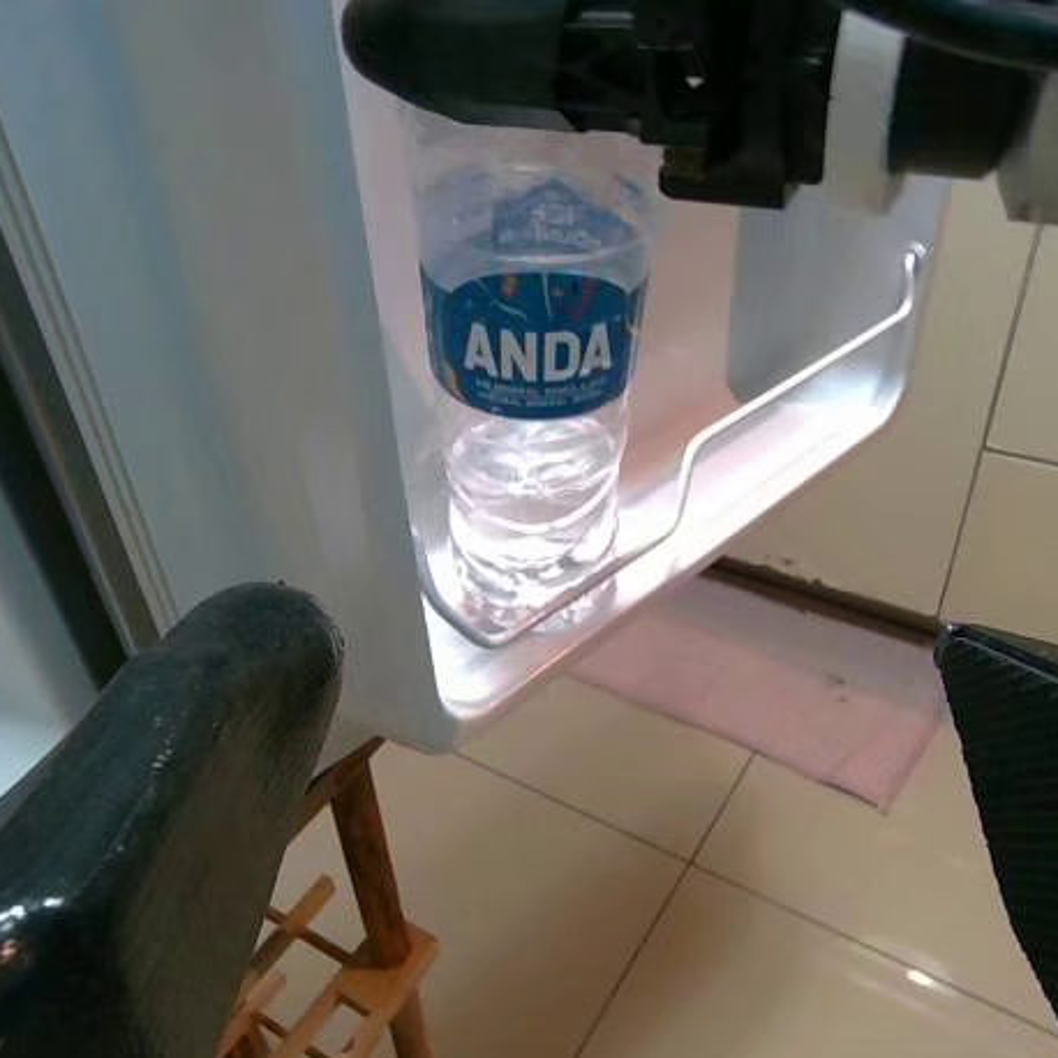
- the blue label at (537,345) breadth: 59 mm.
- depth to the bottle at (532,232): 241 mm.
